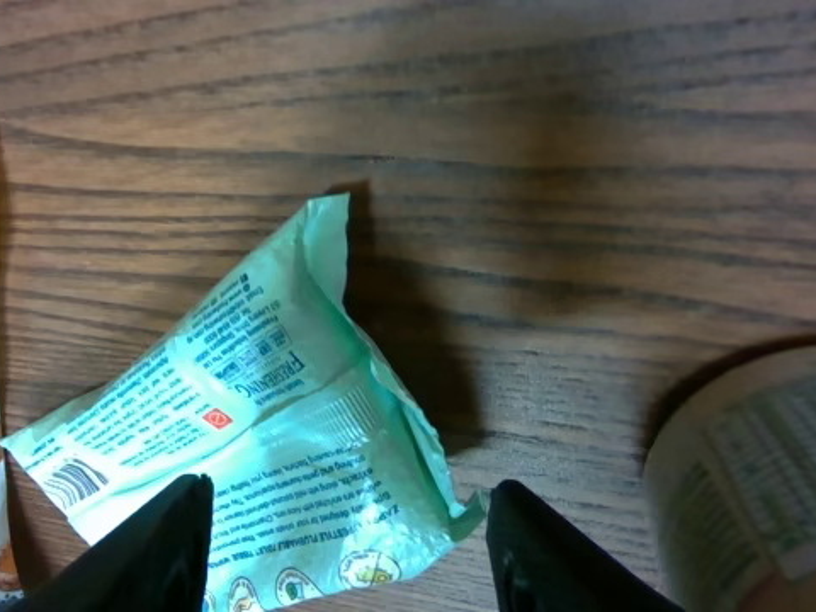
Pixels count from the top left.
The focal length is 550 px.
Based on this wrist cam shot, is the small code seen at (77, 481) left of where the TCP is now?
yep
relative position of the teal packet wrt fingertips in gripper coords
2cm to the left; 1cm up; 2cm forward
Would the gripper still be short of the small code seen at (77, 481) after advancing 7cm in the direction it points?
nope
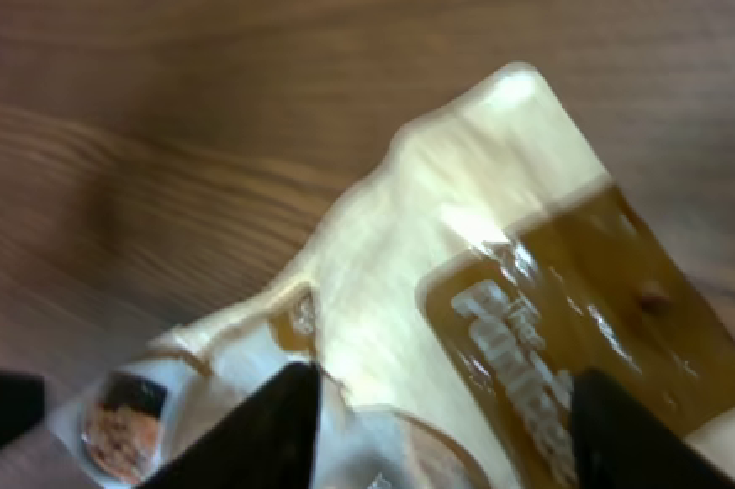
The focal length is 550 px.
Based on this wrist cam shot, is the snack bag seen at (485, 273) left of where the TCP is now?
nope
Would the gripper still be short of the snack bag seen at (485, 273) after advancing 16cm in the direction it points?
nope
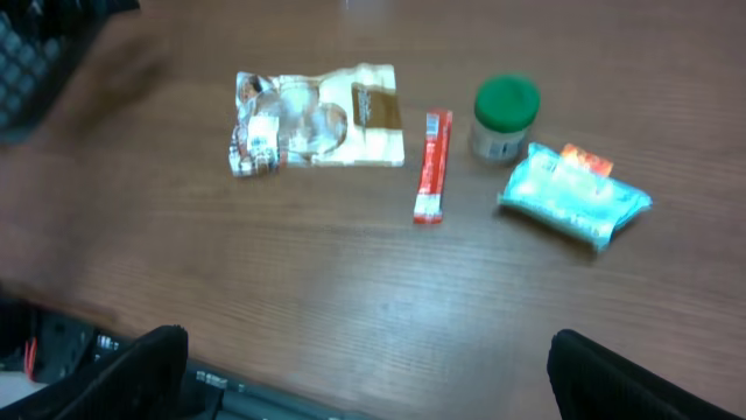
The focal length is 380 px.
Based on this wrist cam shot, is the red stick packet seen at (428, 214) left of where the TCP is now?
nope
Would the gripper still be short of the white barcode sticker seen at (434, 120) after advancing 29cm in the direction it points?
yep
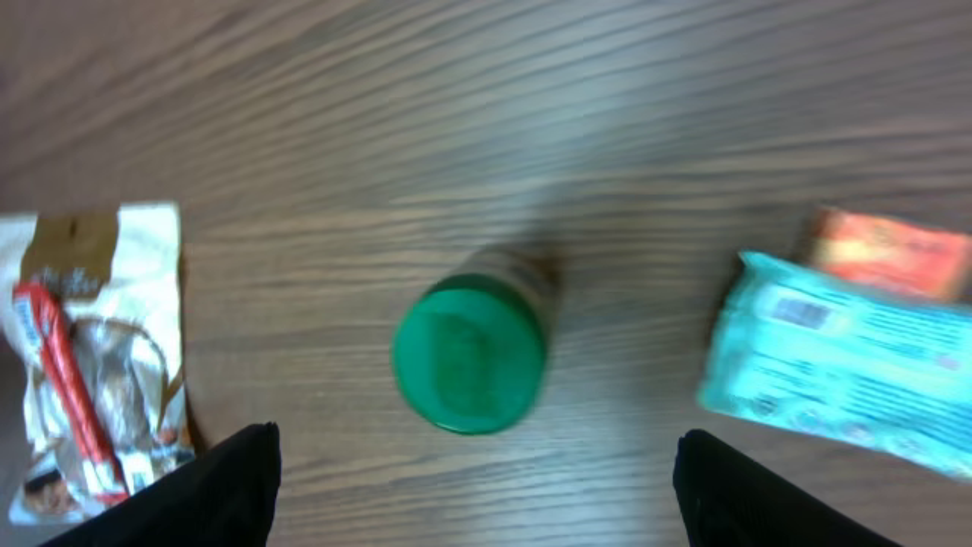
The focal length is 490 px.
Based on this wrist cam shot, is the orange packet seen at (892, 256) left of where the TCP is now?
nope
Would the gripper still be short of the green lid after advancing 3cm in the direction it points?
yep
